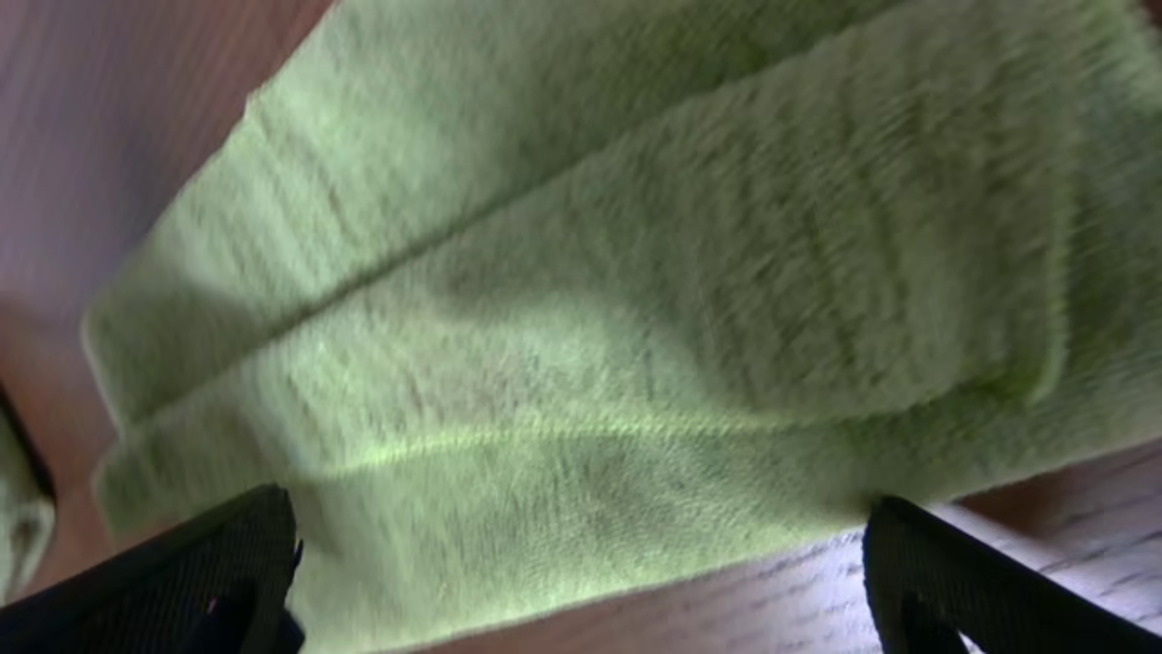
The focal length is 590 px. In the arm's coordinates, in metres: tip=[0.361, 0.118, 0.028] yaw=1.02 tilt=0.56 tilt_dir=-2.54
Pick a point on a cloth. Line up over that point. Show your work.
Cloth: at (620, 278)
Going straight down, the gripper lands at: (659, 458)
Gap right in the image: about -0.009 m
Gap up in the image: about 0.038 m
Image right, in the arm's axes = (cos(yaw), sin(yaw)) = (cos(1.02), sin(1.02)) = (0.523, 0.852)
Image up, in the arm's axes = (-sin(yaw), cos(yaw)) = (-0.852, 0.523)
Move = gap right * image right + gap up * image up = -0.009 * (0.523, 0.852) + 0.038 * (-0.852, 0.523) = (-0.037, 0.012) m
Goal = tip + move = (0.361, 0.118) + (-0.037, 0.012) = (0.324, 0.130) m
Distance to move = sqrt((-0.037)^2 + 0.012^2) = 0.039 m
Already lined up (within 0.02 m)? 0.039 >= 0.02, so no
